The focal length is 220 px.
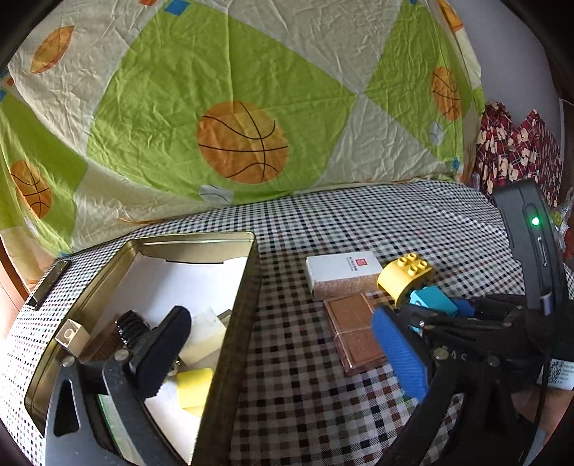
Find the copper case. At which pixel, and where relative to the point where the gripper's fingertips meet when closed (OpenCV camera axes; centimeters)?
(355, 332), offset (6.0, 3.5, 2.8)

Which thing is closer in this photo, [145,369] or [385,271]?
[145,369]

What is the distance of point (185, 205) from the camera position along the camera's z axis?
40.1 cm

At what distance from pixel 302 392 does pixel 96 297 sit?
0.250 m

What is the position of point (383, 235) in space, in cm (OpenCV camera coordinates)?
(15.0, -1.4, 29.4)

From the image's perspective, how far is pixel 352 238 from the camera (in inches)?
11.84

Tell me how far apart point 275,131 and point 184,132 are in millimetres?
156

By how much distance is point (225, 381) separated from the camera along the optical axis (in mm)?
115

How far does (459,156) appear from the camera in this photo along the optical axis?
0.429m

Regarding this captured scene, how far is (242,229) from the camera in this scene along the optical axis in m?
0.354

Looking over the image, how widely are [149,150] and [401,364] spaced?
0.420m

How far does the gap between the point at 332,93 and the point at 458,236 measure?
33.3cm

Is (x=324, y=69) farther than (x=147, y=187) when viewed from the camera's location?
No

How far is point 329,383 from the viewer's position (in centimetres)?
14.0

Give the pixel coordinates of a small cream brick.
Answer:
(72, 337)

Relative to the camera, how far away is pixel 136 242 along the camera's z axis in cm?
26.2

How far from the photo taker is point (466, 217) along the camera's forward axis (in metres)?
0.308

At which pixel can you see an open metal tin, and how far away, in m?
[230, 341], 0.133 m

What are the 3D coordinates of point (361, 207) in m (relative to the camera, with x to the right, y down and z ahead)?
(0.146, -0.068, 0.375)

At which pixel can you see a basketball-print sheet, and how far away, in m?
(233, 108), 0.304 m

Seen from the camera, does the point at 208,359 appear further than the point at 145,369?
Yes
